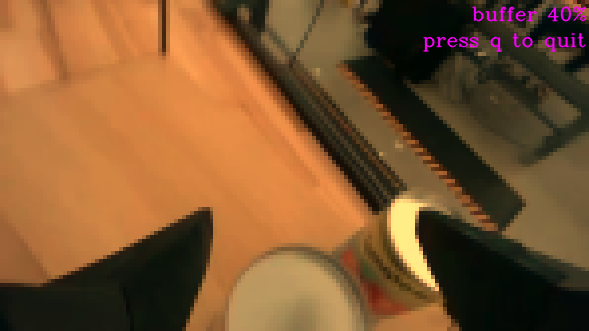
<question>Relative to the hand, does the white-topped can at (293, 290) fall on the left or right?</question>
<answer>From what I can see, left.</answer>
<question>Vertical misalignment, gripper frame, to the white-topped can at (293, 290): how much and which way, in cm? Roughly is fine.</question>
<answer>Just 5cm down.</answer>
